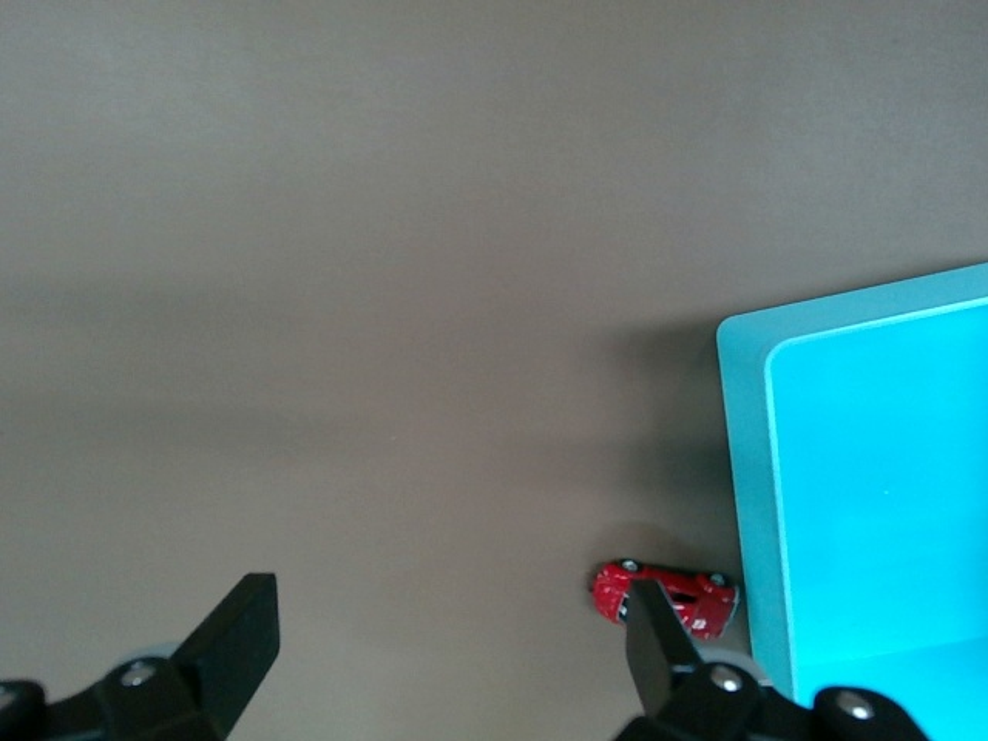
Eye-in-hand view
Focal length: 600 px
**Is a 0.53 m forward movement of the gripper going to overshoot the blue box near column 856, row 392 with the fingertips?
[1] Yes [2] No**
1

**To land on the toy near column 704, row 598, should the blue box near column 856, row 392 move up or down on screen?
[1] up [2] down**
2

**Please indicate whether the gripper jaws are to the right or left of the blue box near column 856, row 392 in the image.
[1] right [2] left**
2

**in the image, relative to the blue box near column 856, row 392, is the toy near column 704, row 598 left or right?
[1] left [2] right**
1

